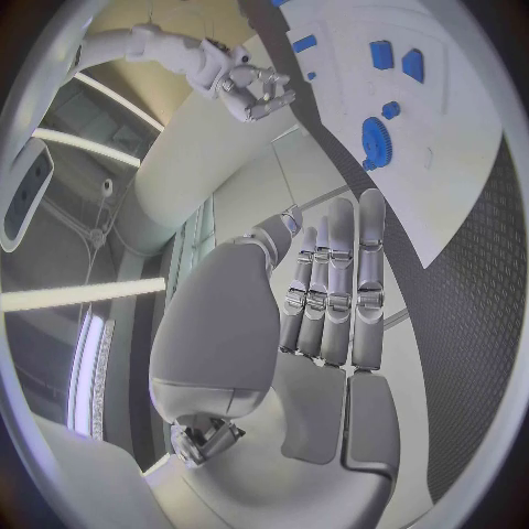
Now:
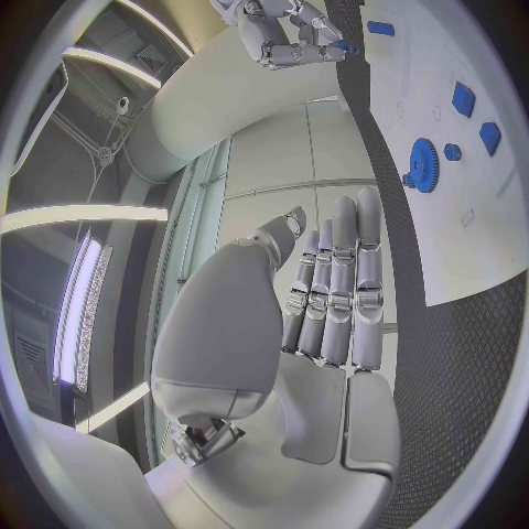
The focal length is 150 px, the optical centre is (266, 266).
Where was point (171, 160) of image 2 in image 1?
[160, 230]
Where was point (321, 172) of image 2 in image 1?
[299, 198]
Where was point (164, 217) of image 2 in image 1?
[162, 286]
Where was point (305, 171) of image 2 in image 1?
[285, 201]
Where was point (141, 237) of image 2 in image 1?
[142, 311]
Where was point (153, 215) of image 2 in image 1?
[151, 286]
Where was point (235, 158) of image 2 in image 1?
[219, 213]
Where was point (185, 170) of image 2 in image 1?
[175, 237]
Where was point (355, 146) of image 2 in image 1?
[324, 162]
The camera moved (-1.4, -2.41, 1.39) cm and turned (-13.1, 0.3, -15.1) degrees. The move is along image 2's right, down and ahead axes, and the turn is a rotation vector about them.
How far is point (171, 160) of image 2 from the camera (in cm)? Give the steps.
Match in image 1: (160, 230)
Lens distortion: too large to triangulate
Estimated depth ≈ 134.2 cm
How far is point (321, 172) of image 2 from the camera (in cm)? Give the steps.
Match in image 1: (299, 198)
Lens distortion: too large to triangulate
Estimated depth ≈ 100.7 cm
